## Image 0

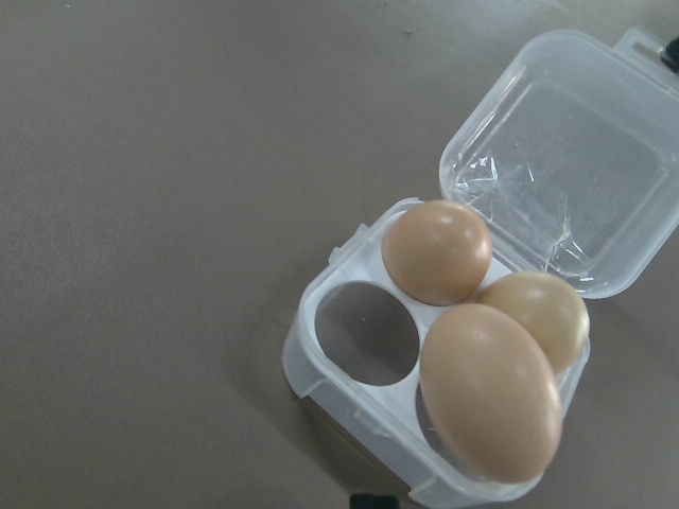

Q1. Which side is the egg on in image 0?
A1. right

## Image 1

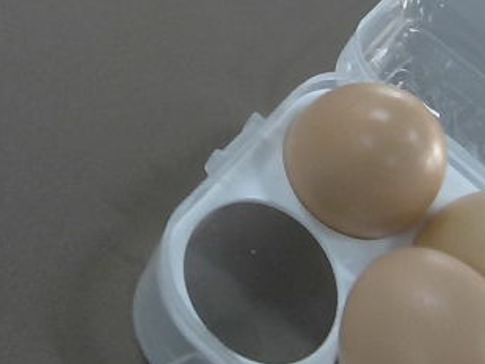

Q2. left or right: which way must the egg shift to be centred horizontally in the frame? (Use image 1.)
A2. left

